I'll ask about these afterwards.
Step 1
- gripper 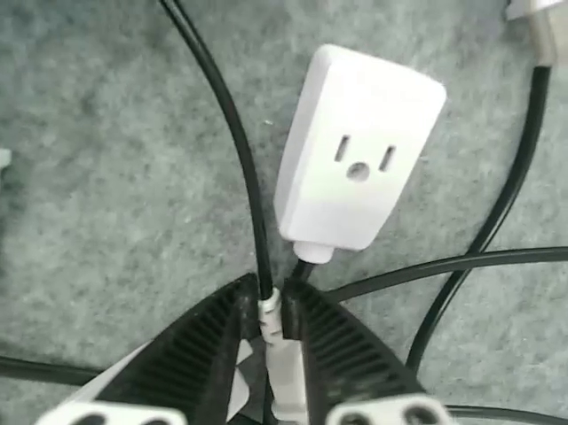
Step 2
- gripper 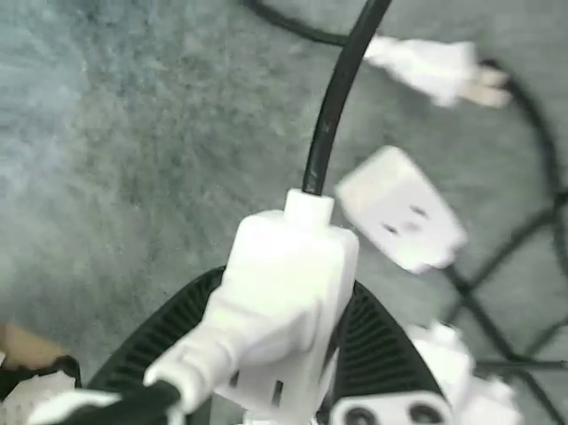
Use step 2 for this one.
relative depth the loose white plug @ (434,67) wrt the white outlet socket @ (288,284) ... 1.6 in
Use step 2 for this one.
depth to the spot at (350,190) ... 6.4 in
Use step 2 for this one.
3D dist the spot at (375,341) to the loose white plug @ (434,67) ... 4.1 in
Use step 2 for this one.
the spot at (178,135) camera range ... 6.9 in
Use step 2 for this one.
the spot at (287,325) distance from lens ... 3.8 in
